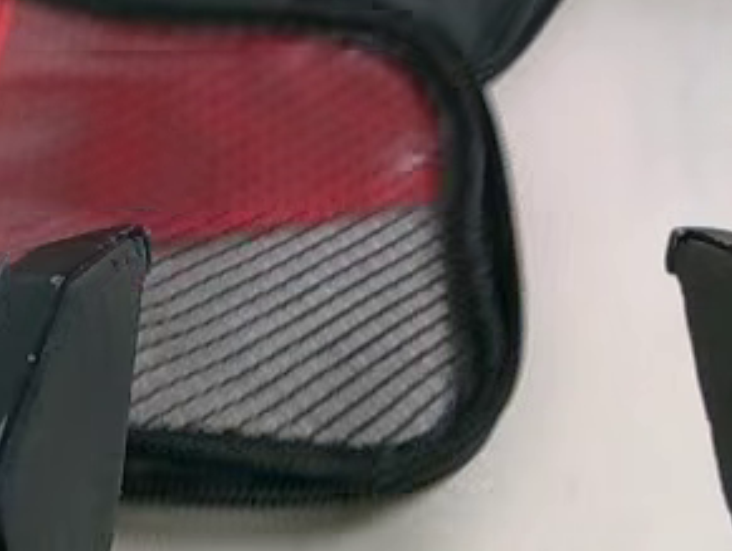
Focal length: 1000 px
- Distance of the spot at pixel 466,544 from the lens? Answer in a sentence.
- Seen from the camera, the spot at pixel 466,544 lies at a depth of 172 millimetres.
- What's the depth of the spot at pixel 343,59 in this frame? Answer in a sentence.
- Measured from the camera, the spot at pixel 343,59 is 225 millimetres away.
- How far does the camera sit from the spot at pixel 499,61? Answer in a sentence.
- The distance from the camera to the spot at pixel 499,61 is 244 millimetres.
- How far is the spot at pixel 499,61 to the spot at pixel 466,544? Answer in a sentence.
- The straight-line distance between the spot at pixel 499,61 and the spot at pixel 466,544 is 123 millimetres.
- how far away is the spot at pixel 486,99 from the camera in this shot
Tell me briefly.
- The spot at pixel 486,99 sits 219 millimetres from the camera.
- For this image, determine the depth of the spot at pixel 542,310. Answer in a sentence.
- Along the camera's viewing axis, the spot at pixel 542,310 is 202 millimetres out.
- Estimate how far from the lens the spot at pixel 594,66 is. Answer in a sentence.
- The spot at pixel 594,66 has a depth from the camera of 250 millimetres.
